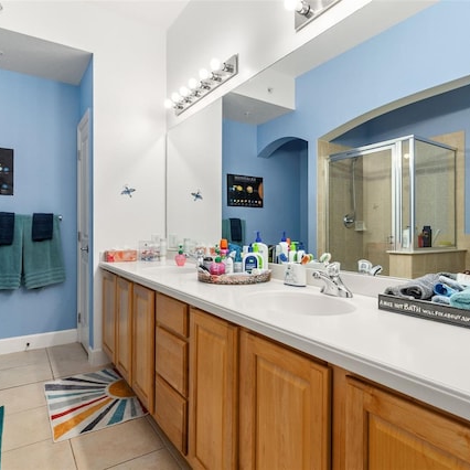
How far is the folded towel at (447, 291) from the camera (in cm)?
101.1
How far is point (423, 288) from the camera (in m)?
1.048
